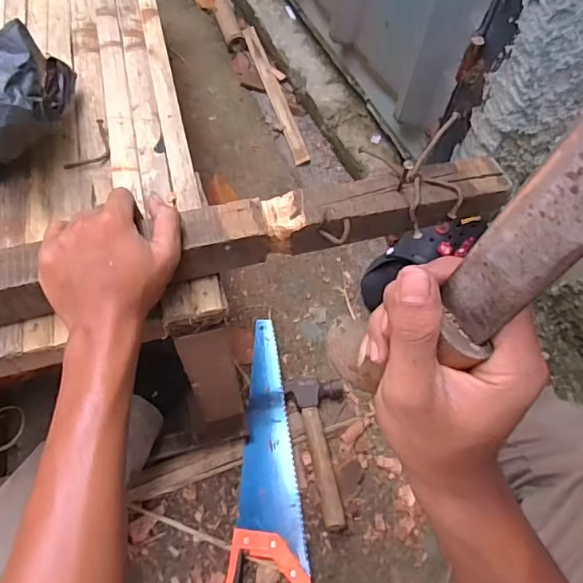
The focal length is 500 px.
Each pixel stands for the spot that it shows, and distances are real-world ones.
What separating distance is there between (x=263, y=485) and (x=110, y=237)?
0.53 meters

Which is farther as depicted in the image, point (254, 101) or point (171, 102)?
point (254, 101)

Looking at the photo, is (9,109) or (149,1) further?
(149,1)

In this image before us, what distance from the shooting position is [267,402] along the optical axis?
812 millimetres

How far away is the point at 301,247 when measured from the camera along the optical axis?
1.472 ft

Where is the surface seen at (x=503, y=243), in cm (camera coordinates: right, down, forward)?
(8.2, -2.0, 20.2)

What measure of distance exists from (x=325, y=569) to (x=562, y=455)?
1.248 ft

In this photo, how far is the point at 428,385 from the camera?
243 millimetres

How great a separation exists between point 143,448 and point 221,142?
69.8 centimetres

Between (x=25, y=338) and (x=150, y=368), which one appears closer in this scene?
(x=25, y=338)

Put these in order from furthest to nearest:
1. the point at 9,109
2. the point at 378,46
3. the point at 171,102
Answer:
the point at 378,46 > the point at 171,102 > the point at 9,109

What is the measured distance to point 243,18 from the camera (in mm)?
1277

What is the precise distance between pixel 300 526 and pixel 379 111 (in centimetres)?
77.0

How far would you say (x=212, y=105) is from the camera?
45.17 inches

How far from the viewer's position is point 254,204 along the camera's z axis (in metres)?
0.42

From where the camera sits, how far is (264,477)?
0.78 meters

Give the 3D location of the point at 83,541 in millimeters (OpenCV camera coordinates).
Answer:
(-124, 145, 305)

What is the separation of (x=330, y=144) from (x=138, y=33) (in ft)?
1.90

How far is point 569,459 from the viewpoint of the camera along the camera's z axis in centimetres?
54.2

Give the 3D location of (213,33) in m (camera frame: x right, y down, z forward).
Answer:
(-0.207, -0.673, 1.239)

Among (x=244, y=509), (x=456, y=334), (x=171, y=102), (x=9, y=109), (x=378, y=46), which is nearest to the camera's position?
(x=456, y=334)

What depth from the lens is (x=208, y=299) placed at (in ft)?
1.48

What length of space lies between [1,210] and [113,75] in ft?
0.70
